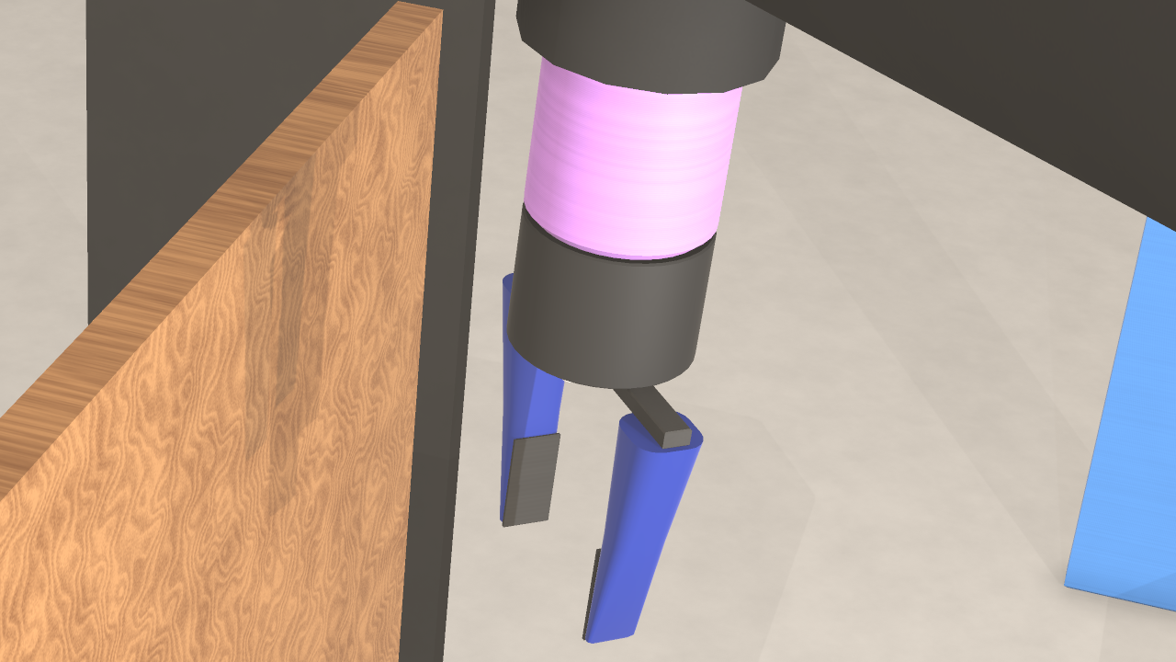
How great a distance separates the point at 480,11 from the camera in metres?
1.969

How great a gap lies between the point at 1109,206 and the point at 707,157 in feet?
9.098

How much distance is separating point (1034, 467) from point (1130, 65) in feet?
8.234

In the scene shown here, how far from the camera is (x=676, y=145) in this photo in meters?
0.722

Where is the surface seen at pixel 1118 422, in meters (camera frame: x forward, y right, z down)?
(2.489, 0.531, 0.091)

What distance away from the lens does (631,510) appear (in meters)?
0.761

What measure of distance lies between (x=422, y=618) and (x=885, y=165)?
1416 millimetres

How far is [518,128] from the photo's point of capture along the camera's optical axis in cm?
346.0

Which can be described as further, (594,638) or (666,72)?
(594,638)

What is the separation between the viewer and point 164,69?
206.8 centimetres

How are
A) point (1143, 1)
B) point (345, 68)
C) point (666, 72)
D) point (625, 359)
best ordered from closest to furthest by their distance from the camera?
1. point (1143, 1)
2. point (666, 72)
3. point (625, 359)
4. point (345, 68)

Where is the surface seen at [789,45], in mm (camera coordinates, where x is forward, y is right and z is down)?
(3813, 309, -437)

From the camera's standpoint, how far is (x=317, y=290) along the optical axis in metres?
0.950

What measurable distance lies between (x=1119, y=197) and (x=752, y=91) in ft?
10.821

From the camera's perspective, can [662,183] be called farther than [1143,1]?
Yes

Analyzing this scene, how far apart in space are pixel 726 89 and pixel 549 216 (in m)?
0.070

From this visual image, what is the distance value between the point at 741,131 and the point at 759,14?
2.829m

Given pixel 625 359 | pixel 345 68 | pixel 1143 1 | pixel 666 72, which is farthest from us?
pixel 345 68

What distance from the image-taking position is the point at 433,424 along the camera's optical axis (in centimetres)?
216.0

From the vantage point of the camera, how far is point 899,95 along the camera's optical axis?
3.685 meters

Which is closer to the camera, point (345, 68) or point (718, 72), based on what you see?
point (718, 72)

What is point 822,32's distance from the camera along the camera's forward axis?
0.498 meters

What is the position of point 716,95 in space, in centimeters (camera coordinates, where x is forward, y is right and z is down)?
(72.0, 3.7, -6.8)
